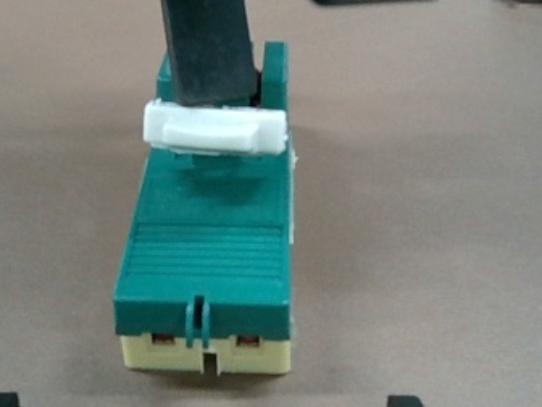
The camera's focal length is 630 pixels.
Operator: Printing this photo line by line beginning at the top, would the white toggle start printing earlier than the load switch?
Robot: yes
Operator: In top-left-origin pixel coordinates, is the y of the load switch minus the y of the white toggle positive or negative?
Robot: positive
